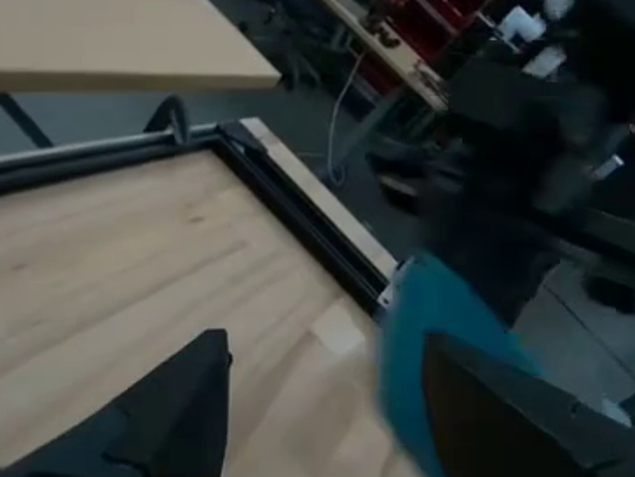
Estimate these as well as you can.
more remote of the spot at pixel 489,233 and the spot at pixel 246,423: the spot at pixel 246,423
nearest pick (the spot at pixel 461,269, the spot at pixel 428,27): the spot at pixel 461,269
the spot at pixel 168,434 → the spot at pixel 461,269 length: 283 millimeters
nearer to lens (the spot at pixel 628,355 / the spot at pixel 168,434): the spot at pixel 168,434
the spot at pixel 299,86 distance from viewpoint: 3960 millimeters
